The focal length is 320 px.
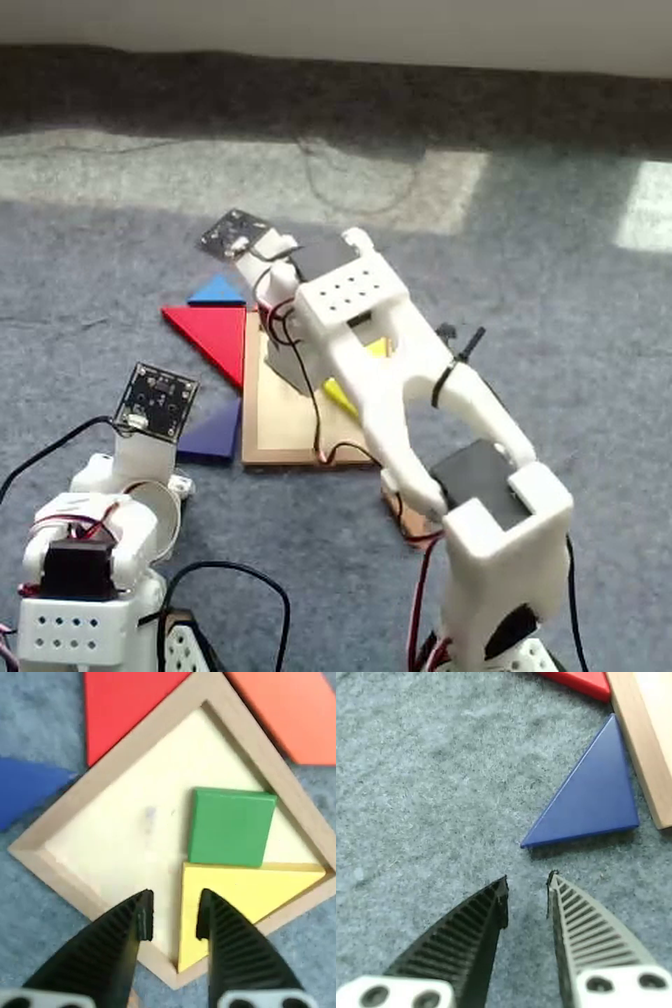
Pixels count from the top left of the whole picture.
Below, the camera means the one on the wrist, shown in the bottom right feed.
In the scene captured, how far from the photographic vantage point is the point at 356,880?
153mm

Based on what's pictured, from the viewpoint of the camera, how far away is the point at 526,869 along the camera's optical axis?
0.136 meters

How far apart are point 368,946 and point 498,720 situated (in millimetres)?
118

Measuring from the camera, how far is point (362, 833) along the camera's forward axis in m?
0.154

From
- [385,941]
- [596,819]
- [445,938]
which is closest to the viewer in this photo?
[445,938]

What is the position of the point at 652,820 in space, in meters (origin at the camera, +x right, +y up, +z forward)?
(0.061, 0.008, 0.127)

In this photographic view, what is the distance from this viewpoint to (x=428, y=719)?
151 mm

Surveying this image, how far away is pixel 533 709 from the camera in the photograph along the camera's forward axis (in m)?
0.141

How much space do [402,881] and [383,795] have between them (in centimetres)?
4.2

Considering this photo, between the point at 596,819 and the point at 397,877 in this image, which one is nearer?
the point at 596,819

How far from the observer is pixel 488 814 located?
14.2 cm

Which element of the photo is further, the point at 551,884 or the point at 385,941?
the point at 385,941

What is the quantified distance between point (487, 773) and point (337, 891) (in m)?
0.090

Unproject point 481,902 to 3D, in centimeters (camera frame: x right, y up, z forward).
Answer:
(-0.8, -2.2, 11.2)

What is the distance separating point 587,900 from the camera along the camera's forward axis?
0.321 feet

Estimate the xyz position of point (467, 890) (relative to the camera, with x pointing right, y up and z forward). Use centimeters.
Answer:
(-1.6, -2.2, 14.1)

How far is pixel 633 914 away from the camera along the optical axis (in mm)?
126

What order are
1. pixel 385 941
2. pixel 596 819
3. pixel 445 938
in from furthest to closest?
pixel 385 941 → pixel 596 819 → pixel 445 938

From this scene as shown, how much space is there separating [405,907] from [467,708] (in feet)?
0.312

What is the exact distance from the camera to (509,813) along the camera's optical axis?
5.50 inches

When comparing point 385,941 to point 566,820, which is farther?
point 385,941

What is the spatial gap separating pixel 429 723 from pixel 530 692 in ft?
0.161

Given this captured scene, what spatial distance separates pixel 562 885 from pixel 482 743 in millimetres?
76
